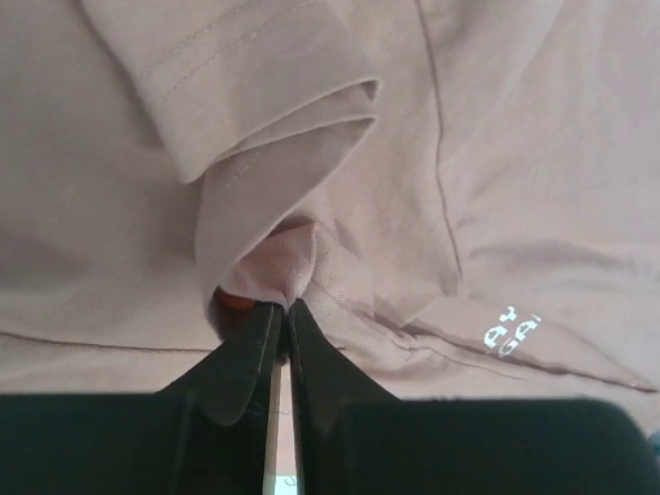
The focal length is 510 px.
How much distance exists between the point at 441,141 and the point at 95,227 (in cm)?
11.2

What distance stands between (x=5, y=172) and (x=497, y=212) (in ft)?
0.60

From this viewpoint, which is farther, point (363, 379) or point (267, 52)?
point (267, 52)

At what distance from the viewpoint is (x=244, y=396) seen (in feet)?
0.25

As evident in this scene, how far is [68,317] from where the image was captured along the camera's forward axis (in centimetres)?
15.1

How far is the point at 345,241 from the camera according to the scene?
0.599ft

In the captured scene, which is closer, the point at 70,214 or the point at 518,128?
the point at 70,214

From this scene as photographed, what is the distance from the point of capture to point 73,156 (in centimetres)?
12.9

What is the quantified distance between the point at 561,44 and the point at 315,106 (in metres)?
0.12

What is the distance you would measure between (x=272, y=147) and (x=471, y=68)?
0.230ft

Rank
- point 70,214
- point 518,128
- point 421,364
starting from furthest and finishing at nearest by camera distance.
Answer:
1. point 421,364
2. point 518,128
3. point 70,214

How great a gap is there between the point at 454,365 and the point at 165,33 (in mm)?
218

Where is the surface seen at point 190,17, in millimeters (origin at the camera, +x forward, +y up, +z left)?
(112, 52, 31)

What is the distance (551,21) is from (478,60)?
2.6cm

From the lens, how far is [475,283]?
0.24 meters

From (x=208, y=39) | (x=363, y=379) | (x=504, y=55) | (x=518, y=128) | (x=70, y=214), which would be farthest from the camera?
(x=518, y=128)

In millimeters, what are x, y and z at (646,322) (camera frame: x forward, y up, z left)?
(360, -50, -212)

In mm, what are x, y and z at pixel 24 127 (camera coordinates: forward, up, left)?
(119, 30, 76)

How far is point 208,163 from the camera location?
121 millimetres

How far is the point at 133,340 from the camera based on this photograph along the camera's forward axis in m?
0.17

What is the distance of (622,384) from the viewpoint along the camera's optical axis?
397 mm

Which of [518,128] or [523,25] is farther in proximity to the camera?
[518,128]

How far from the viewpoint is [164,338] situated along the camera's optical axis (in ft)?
0.56
